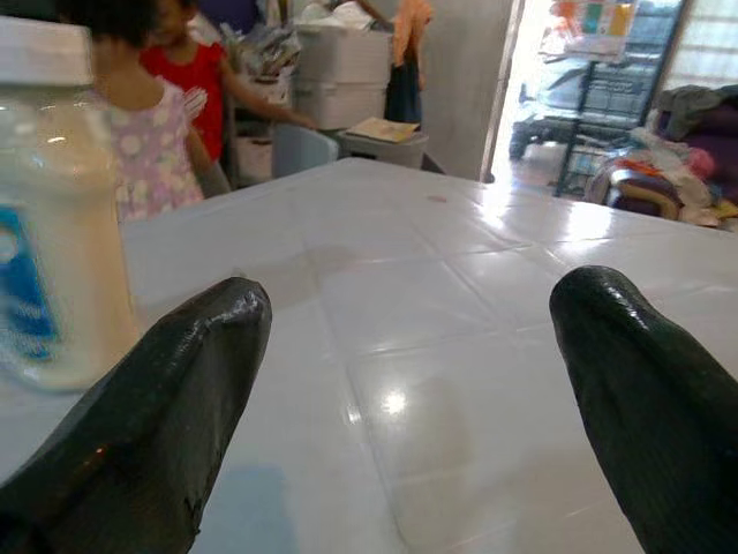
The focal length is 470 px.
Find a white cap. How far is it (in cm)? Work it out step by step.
Pixel: (42, 52)
Opposite edges: (45, 85), (46, 24)
Apparent size = sqrt((46 - 45)^2 + (85 - 24)^2) = 61 px
Actual size: about 2.0 cm
Distance from the camera = focal length * actual size / apparent size = 470 * 2.0 / 61 = 15.4 cm
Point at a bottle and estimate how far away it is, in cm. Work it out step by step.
Pixel: (67, 328)
Opposite edges: (68, 25), (68, 389)
Apparent size = 389 - 25 = 364 px
Actual size: about 14.5 cm
Distance from the camera = focal length * actual size / apparent size = 470 * 14.5 / 364 = 18.7 cm
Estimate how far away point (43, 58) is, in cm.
15.9
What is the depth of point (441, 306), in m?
0.323
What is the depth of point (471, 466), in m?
0.197
